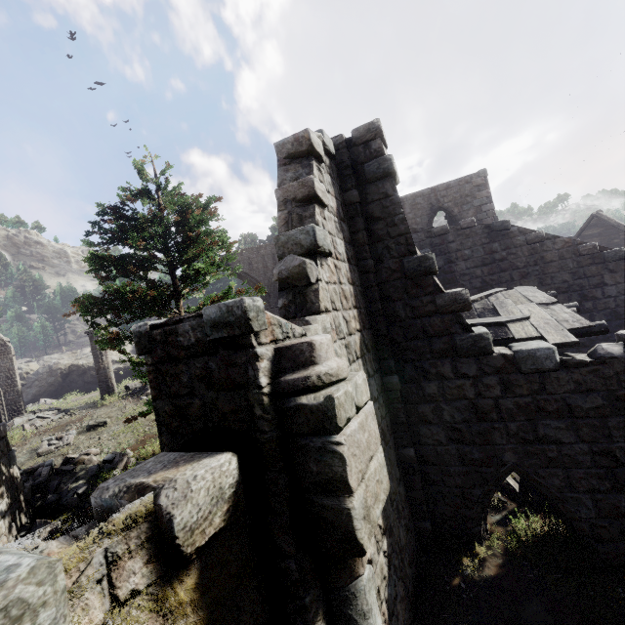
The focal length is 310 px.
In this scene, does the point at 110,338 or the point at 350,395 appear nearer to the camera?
the point at 350,395

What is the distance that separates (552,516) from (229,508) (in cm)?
855

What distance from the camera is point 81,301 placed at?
10359 mm

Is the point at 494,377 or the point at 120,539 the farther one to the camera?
the point at 494,377

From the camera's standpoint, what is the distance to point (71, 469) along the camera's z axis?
11828 millimetres

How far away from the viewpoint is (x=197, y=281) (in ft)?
38.7

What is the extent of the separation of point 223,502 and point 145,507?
49 cm

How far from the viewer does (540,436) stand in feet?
20.2

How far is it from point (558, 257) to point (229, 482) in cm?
1611

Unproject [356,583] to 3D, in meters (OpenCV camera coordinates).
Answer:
(0.39, 2.38, 2.74)

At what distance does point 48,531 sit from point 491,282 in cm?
1865

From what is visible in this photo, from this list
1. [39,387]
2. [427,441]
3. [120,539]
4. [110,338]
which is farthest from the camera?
[39,387]

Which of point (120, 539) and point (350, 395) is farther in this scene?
point (350, 395)

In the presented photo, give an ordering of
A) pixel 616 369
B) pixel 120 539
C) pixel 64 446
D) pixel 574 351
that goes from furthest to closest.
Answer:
1. pixel 64 446
2. pixel 574 351
3. pixel 616 369
4. pixel 120 539

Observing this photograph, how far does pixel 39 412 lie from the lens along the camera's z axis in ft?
63.9

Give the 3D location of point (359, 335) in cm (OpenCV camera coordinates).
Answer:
(93, 45, 614)

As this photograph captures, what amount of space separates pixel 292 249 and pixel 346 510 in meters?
3.64

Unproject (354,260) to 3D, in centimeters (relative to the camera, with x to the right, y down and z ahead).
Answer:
(95, -117, 701)

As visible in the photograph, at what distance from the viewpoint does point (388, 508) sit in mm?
5562

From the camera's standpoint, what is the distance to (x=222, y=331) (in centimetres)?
257

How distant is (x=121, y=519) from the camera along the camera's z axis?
1.69 meters

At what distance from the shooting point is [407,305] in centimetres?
708

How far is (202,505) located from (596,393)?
7.03 metres
